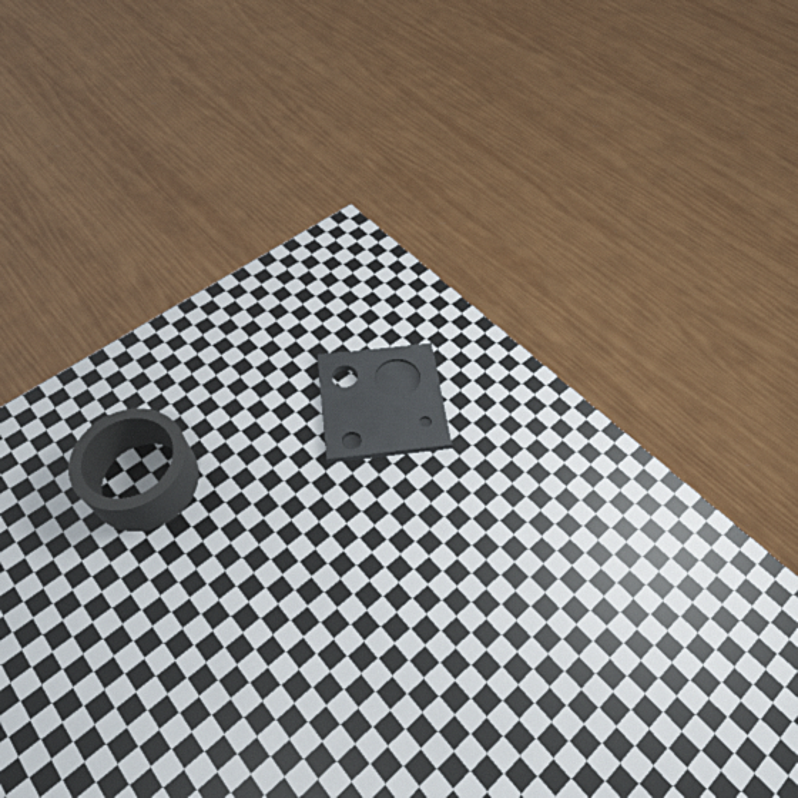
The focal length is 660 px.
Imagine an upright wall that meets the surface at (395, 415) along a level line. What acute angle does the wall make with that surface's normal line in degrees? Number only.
0
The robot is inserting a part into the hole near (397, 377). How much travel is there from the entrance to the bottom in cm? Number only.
0.4
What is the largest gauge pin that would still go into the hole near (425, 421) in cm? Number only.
1.2
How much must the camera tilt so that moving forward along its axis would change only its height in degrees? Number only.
32
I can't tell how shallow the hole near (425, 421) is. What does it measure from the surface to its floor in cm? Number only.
0.4
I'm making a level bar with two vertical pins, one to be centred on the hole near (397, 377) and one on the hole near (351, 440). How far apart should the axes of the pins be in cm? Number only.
8.2
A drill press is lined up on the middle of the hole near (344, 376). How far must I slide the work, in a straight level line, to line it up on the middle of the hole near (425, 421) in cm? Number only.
9.4
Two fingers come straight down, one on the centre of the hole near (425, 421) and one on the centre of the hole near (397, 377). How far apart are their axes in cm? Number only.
5.7
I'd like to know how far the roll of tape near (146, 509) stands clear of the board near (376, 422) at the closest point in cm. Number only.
11.6
